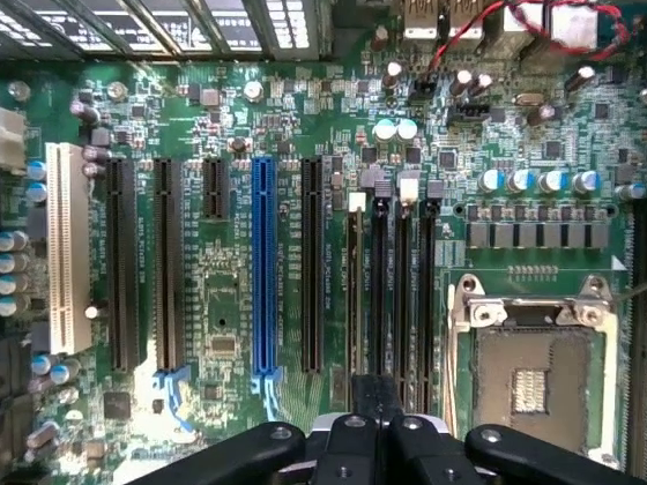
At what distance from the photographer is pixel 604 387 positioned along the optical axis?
192mm

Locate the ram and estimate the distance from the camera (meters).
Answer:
[352,301], 0.193 meters

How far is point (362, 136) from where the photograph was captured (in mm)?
194

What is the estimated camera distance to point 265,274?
190mm

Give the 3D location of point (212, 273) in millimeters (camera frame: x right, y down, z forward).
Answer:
(-48, 13, 196)

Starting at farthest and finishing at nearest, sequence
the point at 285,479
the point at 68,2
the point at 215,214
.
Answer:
the point at 215,214
the point at 68,2
the point at 285,479

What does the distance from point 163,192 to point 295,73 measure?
0.074 meters

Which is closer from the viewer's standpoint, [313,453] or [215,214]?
[313,453]

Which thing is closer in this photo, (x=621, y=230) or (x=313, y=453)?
(x=313, y=453)

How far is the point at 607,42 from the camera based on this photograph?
0.189 meters

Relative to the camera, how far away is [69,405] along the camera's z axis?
198mm

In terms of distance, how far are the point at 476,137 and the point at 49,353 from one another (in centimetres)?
20.4

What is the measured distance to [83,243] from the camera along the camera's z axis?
191 mm

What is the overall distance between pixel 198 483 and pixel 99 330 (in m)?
0.137

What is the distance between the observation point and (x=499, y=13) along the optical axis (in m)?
0.168

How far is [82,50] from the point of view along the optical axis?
18.8 cm

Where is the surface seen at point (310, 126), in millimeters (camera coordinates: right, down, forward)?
(-5, -49, 195)

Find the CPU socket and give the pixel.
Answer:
(534, 371)

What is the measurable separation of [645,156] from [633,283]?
0.181 feet
